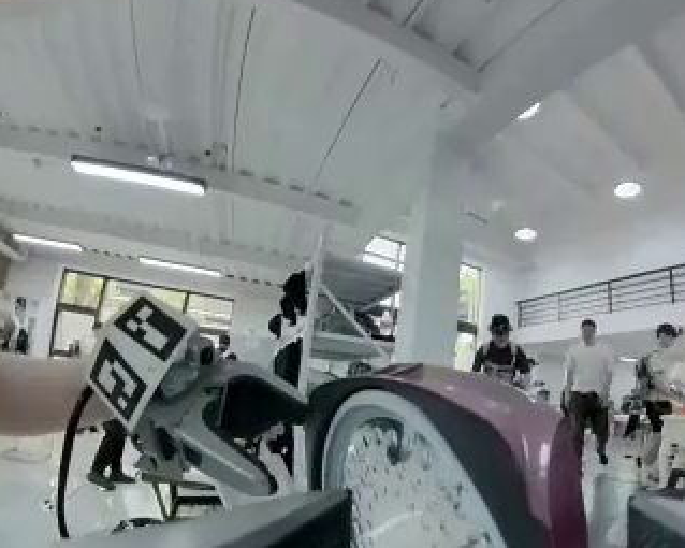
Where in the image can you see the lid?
(458, 521)

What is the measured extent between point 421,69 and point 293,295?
1350 millimetres

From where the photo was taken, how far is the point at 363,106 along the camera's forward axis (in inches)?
82.04

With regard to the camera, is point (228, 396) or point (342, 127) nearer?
point (228, 396)

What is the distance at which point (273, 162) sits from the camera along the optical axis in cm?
287.9

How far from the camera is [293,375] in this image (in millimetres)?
1560

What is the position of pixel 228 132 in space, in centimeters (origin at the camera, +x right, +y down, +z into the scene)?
(-90.4, -106.6, 260.0)

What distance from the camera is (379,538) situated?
0.635ft

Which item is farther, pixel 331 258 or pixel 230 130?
pixel 230 130

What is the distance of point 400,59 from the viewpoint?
149.1 centimetres

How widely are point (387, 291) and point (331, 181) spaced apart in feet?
4.224

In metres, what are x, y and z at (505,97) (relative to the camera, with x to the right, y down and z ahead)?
(0.703, -0.895, 1.385)

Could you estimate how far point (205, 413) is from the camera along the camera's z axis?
262 mm

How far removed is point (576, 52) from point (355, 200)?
2342 millimetres

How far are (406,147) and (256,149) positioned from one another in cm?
120.9

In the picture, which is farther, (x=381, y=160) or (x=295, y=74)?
(x=381, y=160)

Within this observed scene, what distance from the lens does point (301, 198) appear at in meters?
3.232

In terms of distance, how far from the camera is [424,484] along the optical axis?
153 millimetres
